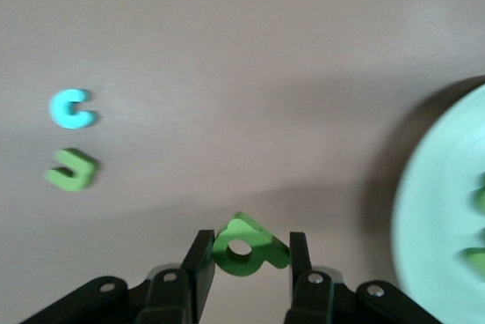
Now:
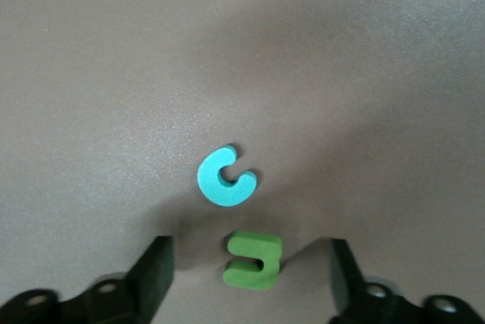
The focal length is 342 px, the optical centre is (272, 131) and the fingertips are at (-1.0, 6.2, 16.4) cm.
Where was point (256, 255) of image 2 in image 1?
[70, 166]
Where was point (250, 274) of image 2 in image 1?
[62, 177]
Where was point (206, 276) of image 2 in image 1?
[31, 168]
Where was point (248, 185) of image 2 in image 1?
[85, 119]
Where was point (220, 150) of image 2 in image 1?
[73, 90]
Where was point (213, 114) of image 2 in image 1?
[81, 68]
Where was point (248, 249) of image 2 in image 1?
[67, 160]
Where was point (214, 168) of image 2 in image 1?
[64, 99]
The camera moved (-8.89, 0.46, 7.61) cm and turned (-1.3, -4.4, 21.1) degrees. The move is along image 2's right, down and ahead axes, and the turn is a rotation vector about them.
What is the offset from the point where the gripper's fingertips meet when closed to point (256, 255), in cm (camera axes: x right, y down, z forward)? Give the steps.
Match in image 1: (70, 166)
Lens distortion: small
Corrected for the turn = (70, 166) rotated by (1.3, 4.4, -21.1) degrees = (127, 220)
Parallax in x = 127 - 256 = -129 px
Pixels from centre = 127 - 272 = -145 px
Depth = (focal length * move right - pixels from centre * move ahead) / parallax = (342 * (-8.89) - (-145) * 7.61) / (-129) = (-3040.38 - (-1103.45)) / (-129) = -1936.93 / (-129) = 15.0 cm
Right of the camera = (x - centre x) * depth / focal length = (256 - 272) * 15.0 / 342 = -0.7 cm
Down from the camera = (y - centre y) * depth / focal length = (255 - 131) * 15.0 / 342 = 5.4 cm
Offset = (right, down, depth) - fingertips = (-0.7, 5.4, 15.0) - (-1.0, 6.2, 16.4) = (0.3, -0.8, -1.4) cm
If I closed now, would that point be between the fingertips? yes
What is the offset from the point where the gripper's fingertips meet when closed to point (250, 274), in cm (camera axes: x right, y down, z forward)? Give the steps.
Match in image 1: (62, 177)
Lens distortion: small
Corrected for the turn = (62, 177) rotated by (1.3, 4.4, -21.1) degrees = (124, 232)
Parallax in x = 124 - 250 = -126 px
Pixels from centre = 124 - 272 = -148 px
Depth = (focal length * move right - pixels from centre * move ahead) / parallax = (342 * (-8.89) - (-148) * 7.61) / (-126) = (-3040.38 - (-1126.28)) / (-126) = -1914.1 / (-126) = 15.2 cm
Right of the camera = (x - centre x) * depth / focal length = (250 - 272) * 15.2 / 342 = -1.0 cm
Down from the camera = (y - centre y) * depth / focal length = (274 - 131) * 15.2 / 342 = 6.4 cm
Offset = (right, down, depth) - fingertips = (-1.0, 6.4, 15.2) - (-1.0, 6.2, 16.4) = (0.0, 0.2, -1.2) cm
If I closed now, would that point be between the fingertips? yes
